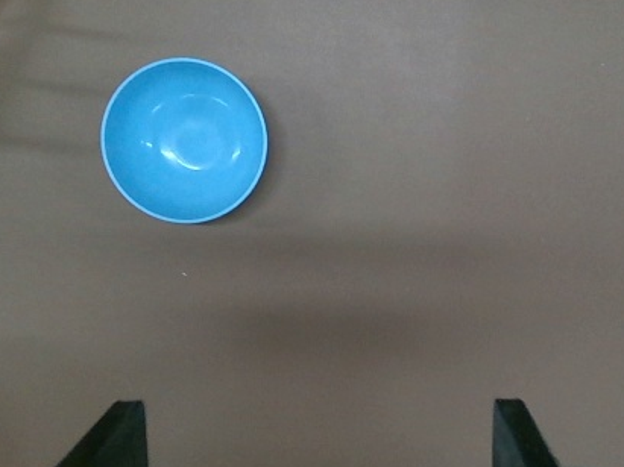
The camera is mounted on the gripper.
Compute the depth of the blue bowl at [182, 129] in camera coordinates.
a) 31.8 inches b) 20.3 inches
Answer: b
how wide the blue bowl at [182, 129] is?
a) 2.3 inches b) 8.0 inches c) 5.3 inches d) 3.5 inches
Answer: c
